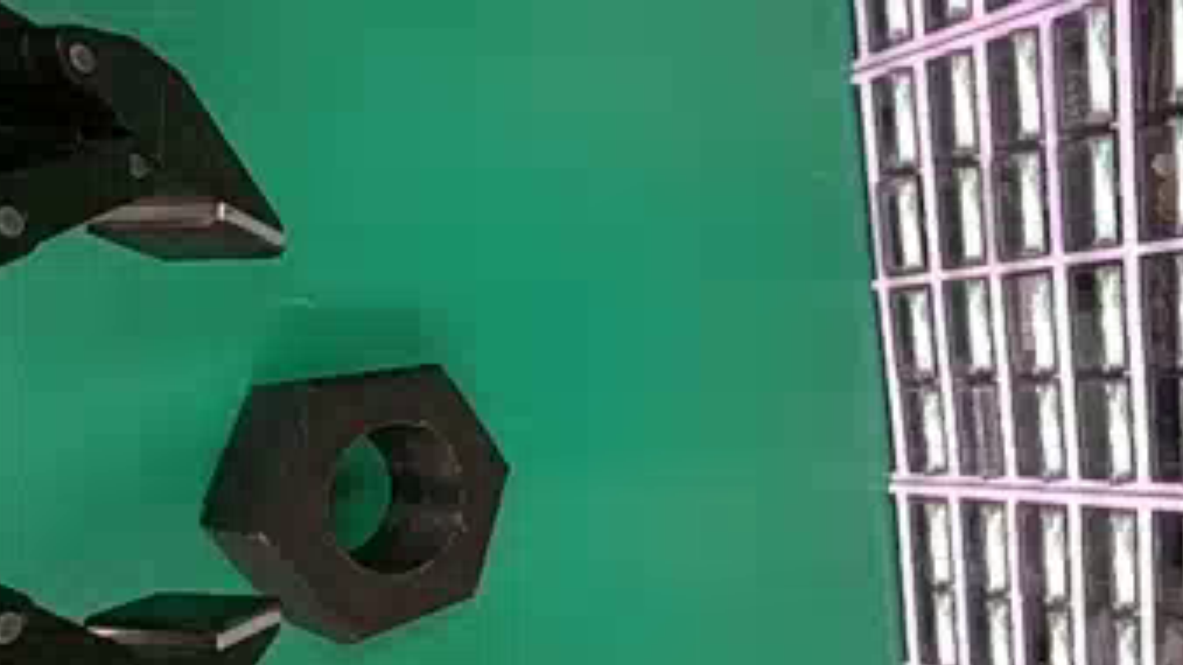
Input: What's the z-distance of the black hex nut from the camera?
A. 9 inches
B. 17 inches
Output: A. 9 inches
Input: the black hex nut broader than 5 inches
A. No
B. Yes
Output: A. No
